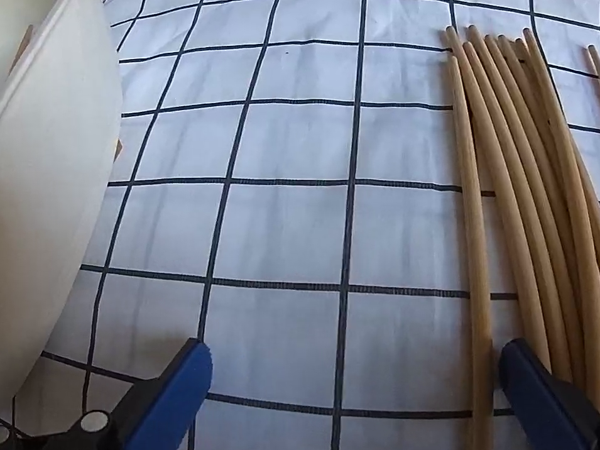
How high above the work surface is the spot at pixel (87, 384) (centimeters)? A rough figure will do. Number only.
0
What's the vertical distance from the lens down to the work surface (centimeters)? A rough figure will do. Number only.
12
